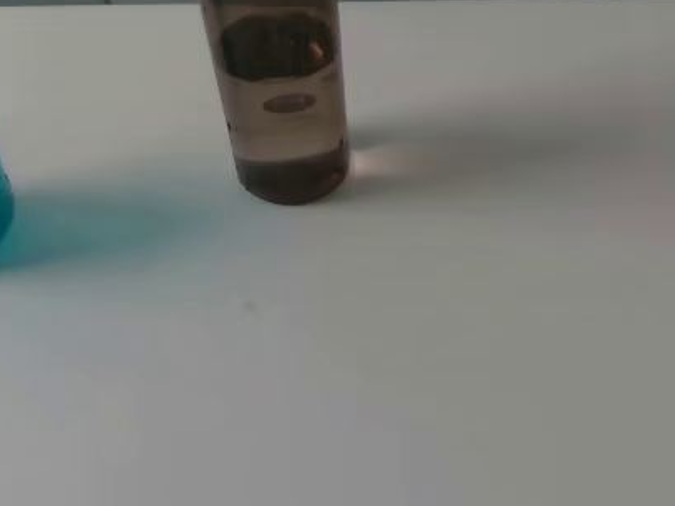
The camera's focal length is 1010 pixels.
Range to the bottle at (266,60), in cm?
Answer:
That's 47.2 centimeters.
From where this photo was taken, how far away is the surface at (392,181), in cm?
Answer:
Close to 53.7 centimeters.
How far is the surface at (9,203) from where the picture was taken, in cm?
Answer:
About 52.7 centimeters.
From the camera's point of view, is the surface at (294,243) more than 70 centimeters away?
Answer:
no
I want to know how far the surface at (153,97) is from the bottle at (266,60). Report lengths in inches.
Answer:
Around 5.9 inches, point to point.
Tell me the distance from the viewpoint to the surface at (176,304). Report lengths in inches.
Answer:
Its depth is about 19.1 inches.
